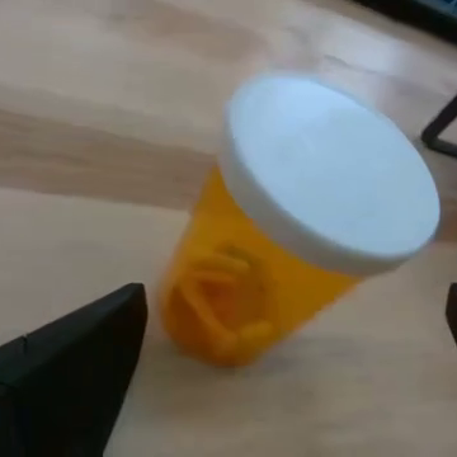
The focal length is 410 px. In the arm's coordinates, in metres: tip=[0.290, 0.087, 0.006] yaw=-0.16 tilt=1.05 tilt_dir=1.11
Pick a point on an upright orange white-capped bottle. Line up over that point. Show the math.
Upright orange white-capped bottle: pixel (286, 235)
Going straight down, the gripper lands at: (297, 303)
Gap right in the picture ≈ -0.025 m
Gap up in the picture ≈ -0.009 m, ignoring height (the point only appears above the landing spot because of the viewpoint)
Picture right, in the arm's axes = (cos(yaw), sin(yaw)) = (cos(-0.16), sin(-0.16)) = (0.987, -0.159)
Picture up, in the arm's axes = (-sin(yaw), cos(yaw)) = (0.159, 0.987)
Move = gap right × picture right + gap up × picture up = -0.025 × (0.987, -0.159) + (-0.009) × (0.159, 0.987) = (-0.026, -0.005) m
Target = tip + move = (0.290, 0.087) + (-0.026, -0.005) = (0.264, 0.082) m
Length of the move = √((-0.026)² + (-0.005)²) = 0.026 m
Already lined up (within 0.02 m)? 0.026 ≥ 0.02, so no
